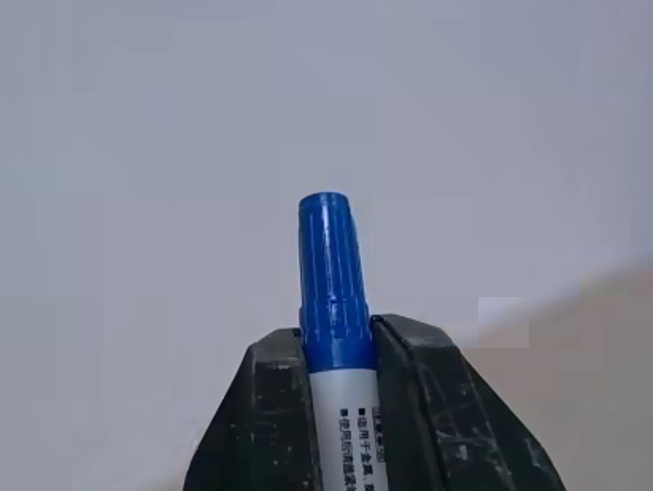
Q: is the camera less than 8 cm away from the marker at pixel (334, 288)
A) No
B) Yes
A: A
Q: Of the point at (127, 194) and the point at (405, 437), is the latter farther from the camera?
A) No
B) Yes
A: A
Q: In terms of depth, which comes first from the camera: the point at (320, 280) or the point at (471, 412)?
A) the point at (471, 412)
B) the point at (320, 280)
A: A
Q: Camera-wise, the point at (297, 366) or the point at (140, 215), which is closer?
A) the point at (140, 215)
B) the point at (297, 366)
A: B
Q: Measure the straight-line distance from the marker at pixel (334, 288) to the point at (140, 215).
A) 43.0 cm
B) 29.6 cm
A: A
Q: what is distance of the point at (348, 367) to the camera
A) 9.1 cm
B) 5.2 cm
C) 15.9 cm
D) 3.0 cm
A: A
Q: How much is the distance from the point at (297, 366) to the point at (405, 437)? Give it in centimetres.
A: 1.6 cm
